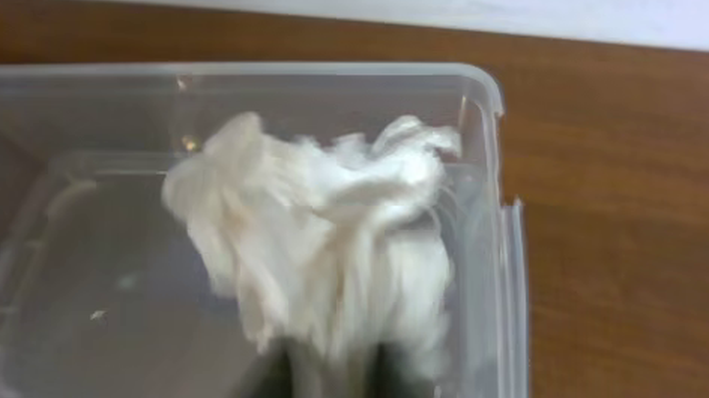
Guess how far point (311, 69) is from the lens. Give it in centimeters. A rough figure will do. 27 centimeters
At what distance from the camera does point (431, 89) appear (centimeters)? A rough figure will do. 26 centimeters
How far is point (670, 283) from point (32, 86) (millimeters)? 414 millimeters
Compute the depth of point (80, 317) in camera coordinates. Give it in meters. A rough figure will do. 0.31 meters
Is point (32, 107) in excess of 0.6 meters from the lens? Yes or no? no
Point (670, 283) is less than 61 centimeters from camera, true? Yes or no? yes
